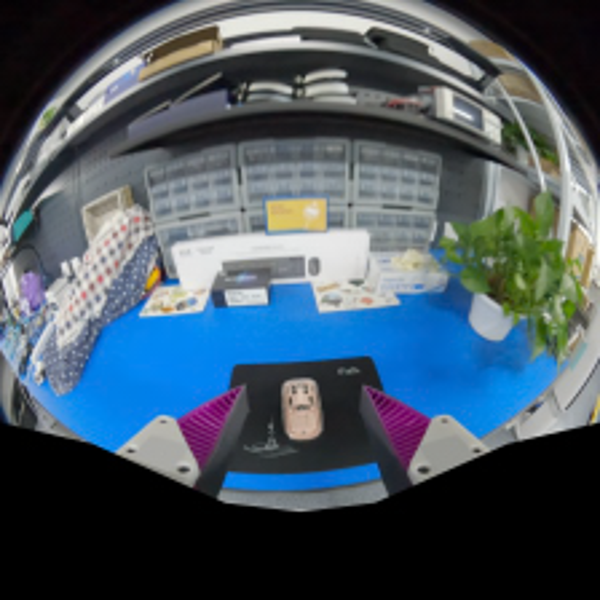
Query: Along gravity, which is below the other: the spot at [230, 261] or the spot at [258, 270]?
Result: spot at [258, 270]
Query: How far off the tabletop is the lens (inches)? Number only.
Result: 13.4
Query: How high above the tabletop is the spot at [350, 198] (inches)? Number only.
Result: 8.8
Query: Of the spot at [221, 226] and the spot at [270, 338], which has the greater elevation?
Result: spot at [221, 226]
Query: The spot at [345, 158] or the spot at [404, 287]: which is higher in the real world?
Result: spot at [345, 158]
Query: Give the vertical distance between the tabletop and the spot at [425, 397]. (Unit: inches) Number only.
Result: 0.0
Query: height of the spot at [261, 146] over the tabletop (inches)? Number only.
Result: 14.8
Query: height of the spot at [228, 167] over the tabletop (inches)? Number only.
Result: 13.0
